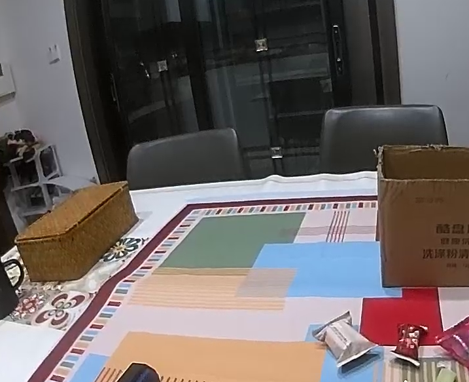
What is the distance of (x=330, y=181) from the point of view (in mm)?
889

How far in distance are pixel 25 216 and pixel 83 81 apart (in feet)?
2.876

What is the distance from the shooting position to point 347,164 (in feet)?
3.742

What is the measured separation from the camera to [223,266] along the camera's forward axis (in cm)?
62.4

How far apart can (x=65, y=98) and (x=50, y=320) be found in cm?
175.0

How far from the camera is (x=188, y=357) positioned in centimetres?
44.0

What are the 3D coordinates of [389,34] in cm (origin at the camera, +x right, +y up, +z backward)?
(56.5, 63.0, -140.8)

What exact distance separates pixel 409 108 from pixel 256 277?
789 mm

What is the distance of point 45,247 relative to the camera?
69.1 cm

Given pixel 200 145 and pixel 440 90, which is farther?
pixel 440 90

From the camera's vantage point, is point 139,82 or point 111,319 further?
point 139,82

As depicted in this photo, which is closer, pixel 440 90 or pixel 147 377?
pixel 147 377

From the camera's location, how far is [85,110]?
204.1 centimetres

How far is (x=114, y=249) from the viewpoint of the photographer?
0.787m

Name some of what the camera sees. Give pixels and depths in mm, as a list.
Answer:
- silver packet (346, 343): 371 mm
- wicker box (77, 233): 706 mm

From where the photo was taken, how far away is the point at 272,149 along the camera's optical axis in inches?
74.58

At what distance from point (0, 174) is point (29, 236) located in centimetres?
168.8

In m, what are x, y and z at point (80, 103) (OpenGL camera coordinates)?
(-0.842, 0.479, -2.030)
